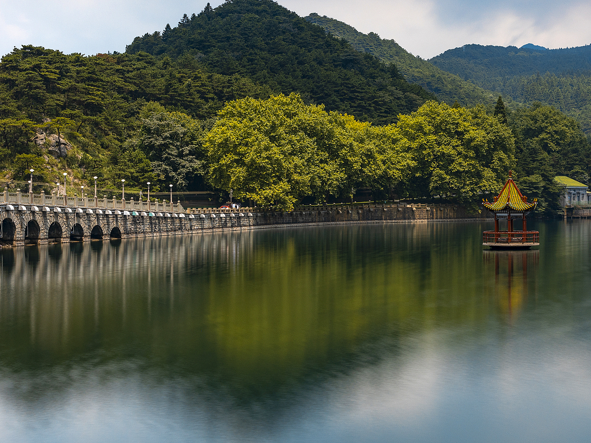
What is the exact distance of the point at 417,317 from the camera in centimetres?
3282

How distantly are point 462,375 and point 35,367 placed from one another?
1399 centimetres

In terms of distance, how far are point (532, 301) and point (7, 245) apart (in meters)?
43.8

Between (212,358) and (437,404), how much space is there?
821 centimetres

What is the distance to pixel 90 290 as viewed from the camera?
40.5 meters

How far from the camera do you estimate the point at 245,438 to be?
1840cm

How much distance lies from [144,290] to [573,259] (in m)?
33.5

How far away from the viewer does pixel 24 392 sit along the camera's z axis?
869 inches

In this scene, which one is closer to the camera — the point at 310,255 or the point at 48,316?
the point at 48,316

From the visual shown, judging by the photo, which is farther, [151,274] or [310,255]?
[310,255]

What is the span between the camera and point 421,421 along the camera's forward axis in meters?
19.6

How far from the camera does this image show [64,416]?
792 inches

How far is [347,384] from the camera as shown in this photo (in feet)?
73.9

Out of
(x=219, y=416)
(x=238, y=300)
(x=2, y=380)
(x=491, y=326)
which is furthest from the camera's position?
(x=238, y=300)

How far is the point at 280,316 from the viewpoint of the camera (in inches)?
1298

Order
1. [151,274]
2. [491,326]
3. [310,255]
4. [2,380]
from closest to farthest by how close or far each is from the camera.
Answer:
[2,380], [491,326], [151,274], [310,255]

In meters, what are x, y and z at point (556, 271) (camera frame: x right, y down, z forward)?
(17.43, 3.31, 49.28)

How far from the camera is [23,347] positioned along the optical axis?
27.5 meters

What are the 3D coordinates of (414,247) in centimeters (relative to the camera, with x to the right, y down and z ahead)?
(1061, 235, 6608)

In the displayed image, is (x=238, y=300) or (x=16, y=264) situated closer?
(x=238, y=300)

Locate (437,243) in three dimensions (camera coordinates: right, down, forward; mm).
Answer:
(13649, 2078, 71001)

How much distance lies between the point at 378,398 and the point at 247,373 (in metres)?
4.43

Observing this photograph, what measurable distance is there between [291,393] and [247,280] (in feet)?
75.8
